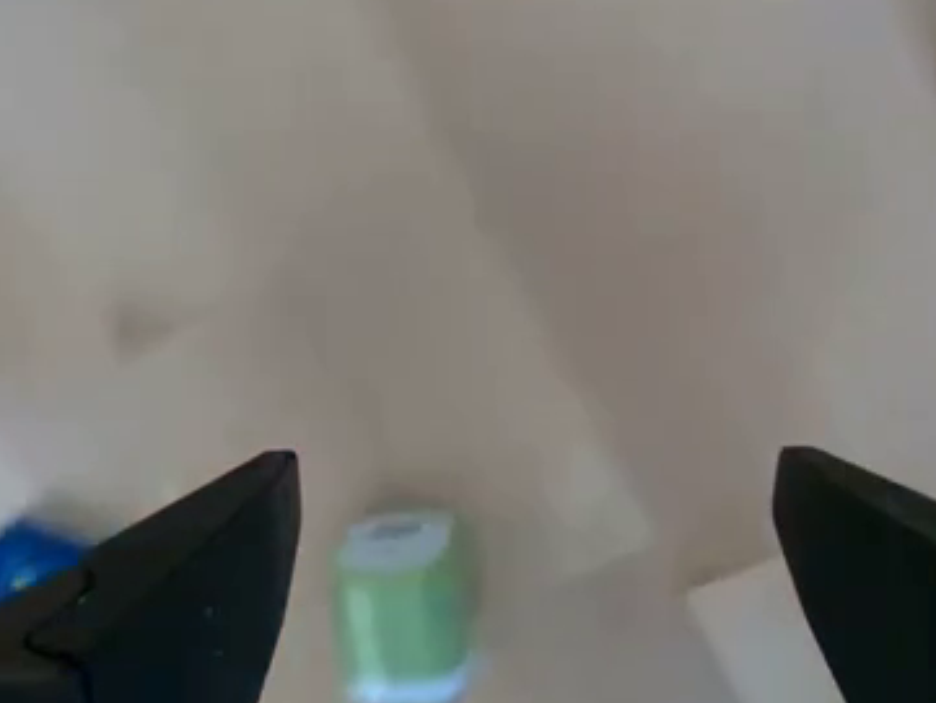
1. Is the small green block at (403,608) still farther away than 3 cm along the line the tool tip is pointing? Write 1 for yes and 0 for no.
1
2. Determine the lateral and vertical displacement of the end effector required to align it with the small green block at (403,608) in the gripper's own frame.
2.5 cm to the left, then 6.4 cm down
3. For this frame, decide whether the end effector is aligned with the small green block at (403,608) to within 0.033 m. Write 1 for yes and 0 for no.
0
